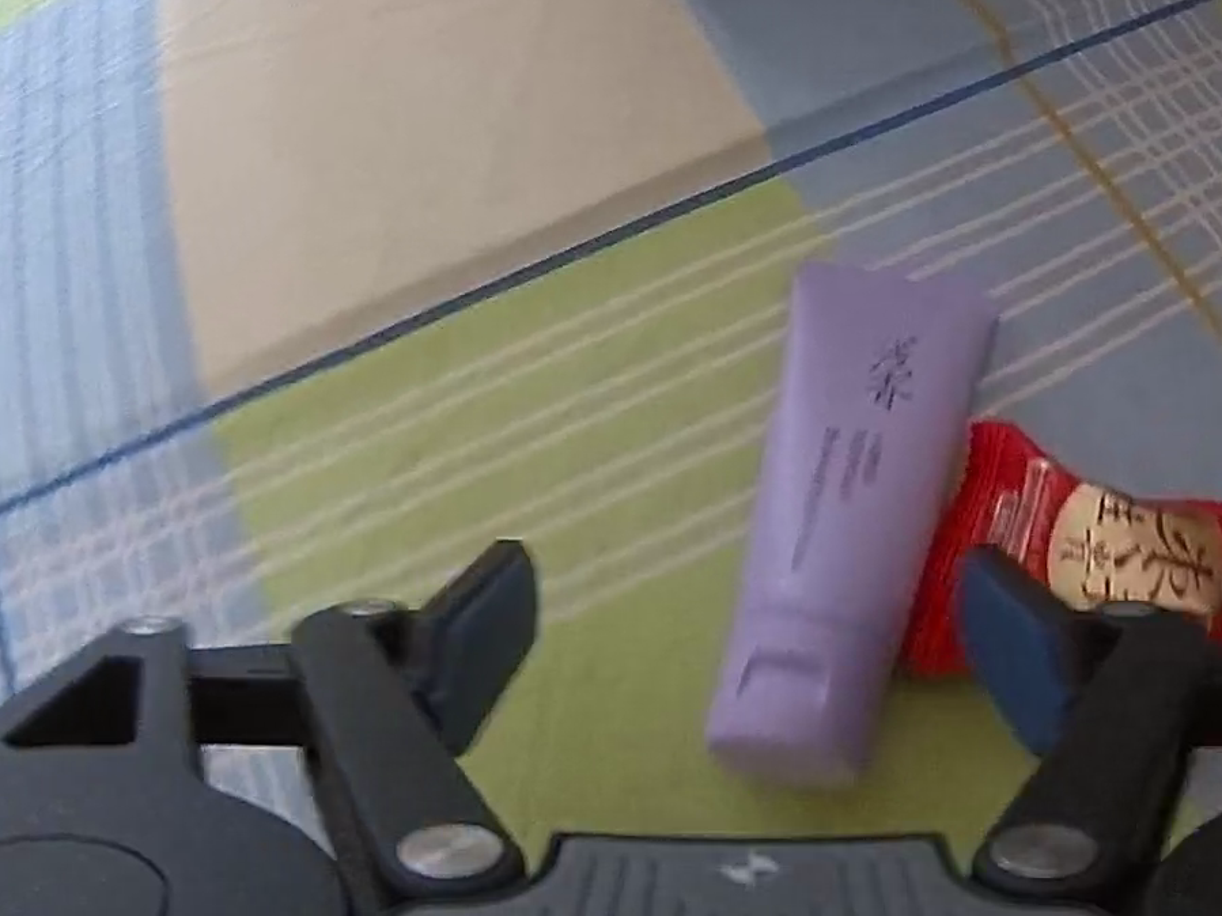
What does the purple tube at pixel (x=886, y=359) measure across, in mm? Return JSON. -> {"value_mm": 33}
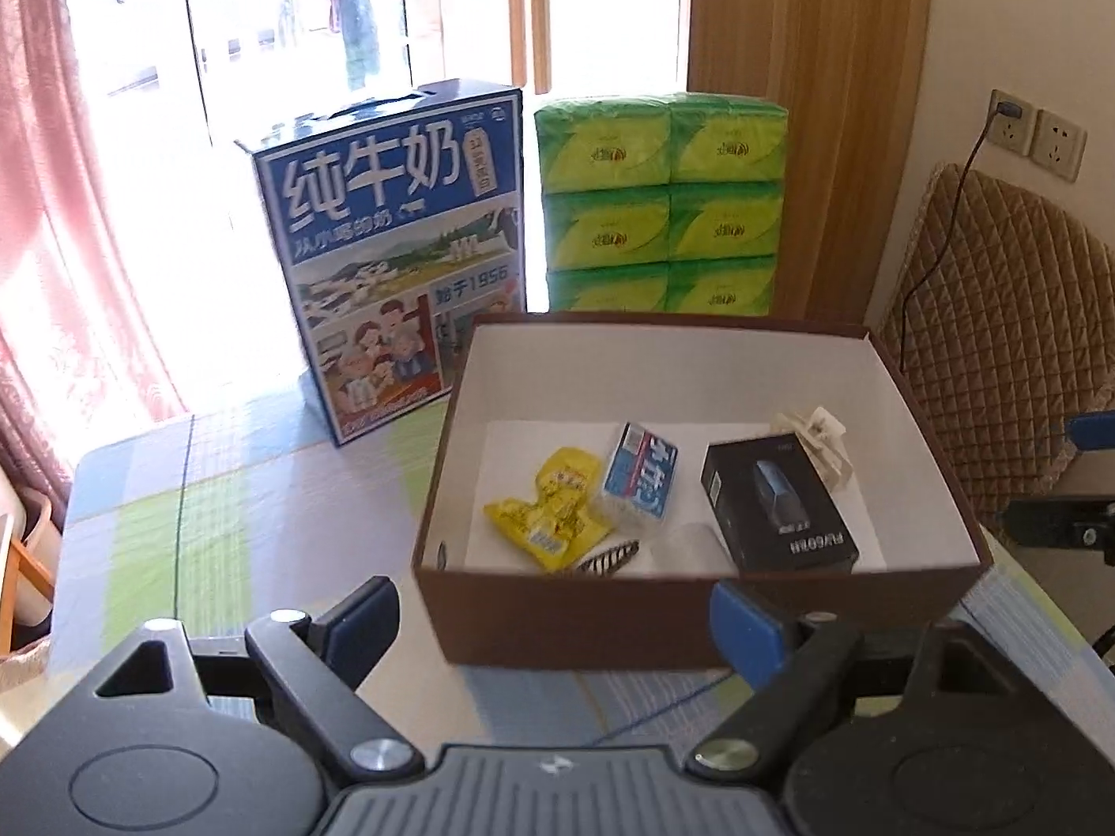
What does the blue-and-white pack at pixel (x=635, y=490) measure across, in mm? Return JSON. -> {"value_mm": 52}
